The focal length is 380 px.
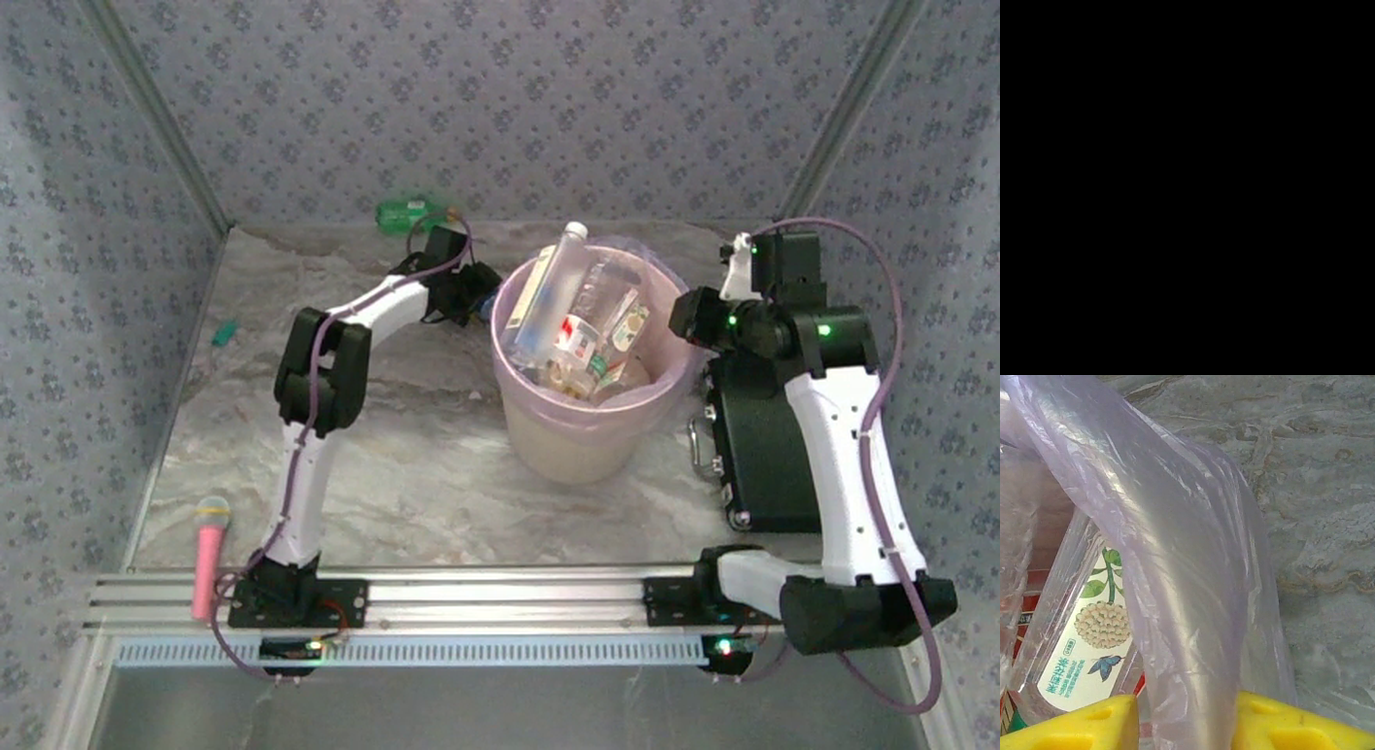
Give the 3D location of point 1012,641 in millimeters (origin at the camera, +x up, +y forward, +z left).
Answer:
(-37, 173, 81)

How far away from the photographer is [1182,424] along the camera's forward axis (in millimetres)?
458

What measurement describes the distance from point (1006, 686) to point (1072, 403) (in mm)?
132

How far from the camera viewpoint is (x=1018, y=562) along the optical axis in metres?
0.174

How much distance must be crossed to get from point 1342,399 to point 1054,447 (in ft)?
1.224

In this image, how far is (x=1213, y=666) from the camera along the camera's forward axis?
0.086 meters

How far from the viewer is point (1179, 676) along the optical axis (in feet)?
0.270

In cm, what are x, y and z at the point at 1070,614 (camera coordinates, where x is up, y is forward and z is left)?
(-2.2, 16.0, 5.0)

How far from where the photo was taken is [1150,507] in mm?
95

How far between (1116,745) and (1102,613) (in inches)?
3.87

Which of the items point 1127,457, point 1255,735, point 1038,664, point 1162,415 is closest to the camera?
point 1255,735

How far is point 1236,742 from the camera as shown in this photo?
0.074m

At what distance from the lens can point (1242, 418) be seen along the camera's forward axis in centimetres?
42.8

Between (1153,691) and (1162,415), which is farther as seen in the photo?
(1162,415)

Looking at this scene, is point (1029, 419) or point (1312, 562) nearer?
point (1029, 419)

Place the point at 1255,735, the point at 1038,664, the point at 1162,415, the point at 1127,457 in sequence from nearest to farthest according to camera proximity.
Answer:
the point at 1255,735, the point at 1127,457, the point at 1038,664, the point at 1162,415

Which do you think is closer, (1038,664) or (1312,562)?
(1038,664)

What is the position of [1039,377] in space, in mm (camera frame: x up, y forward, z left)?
(53, 108, 43)

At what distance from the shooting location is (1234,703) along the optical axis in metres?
0.082

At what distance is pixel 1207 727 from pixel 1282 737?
16mm

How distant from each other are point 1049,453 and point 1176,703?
71 millimetres

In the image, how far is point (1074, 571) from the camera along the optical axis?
159 mm

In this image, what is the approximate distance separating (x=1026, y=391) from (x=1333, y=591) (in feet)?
1.050
